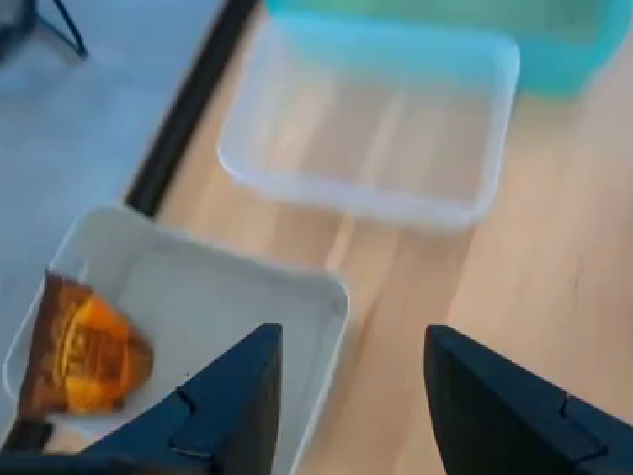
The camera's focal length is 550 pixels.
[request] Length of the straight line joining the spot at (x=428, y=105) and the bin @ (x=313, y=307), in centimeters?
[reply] Straight line: 18.3 centimeters.
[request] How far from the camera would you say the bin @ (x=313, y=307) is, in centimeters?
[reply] Roughly 39.2 centimeters from the viewpoint.
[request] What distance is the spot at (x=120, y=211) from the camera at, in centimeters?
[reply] I'd say 35.9 centimeters.
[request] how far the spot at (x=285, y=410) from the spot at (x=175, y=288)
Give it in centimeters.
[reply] Roughly 12.3 centimeters.
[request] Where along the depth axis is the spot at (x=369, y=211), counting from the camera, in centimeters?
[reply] Maybe 38.0 centimeters.
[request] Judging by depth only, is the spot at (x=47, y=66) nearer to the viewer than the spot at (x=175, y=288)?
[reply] nope
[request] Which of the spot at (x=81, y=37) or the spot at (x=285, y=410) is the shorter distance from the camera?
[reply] The spot at (x=285, y=410), it seems.
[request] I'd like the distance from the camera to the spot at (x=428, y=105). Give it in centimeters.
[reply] Looks like 43.3 centimeters.
